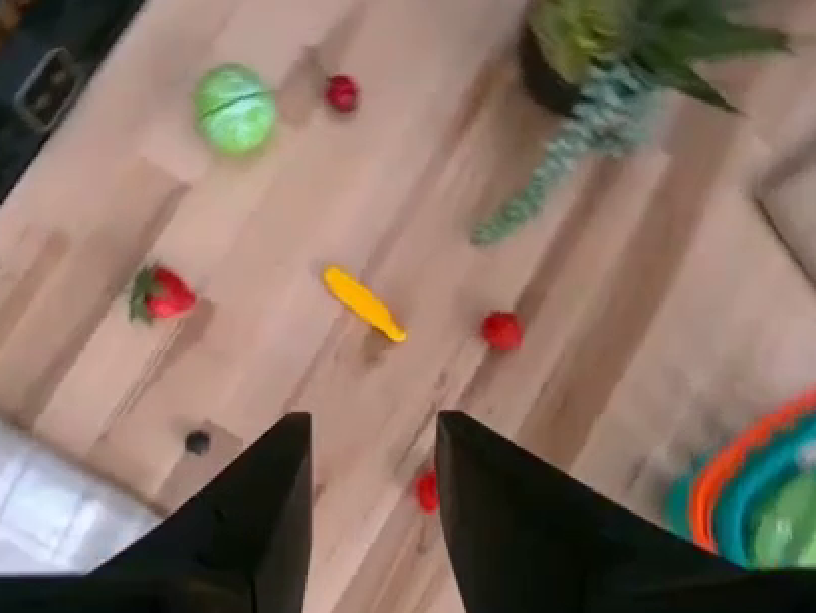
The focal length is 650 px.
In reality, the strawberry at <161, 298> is 35 mm wide.
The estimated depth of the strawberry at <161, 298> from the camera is 386 mm.
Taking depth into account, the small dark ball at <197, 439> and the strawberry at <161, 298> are 89 mm apart.
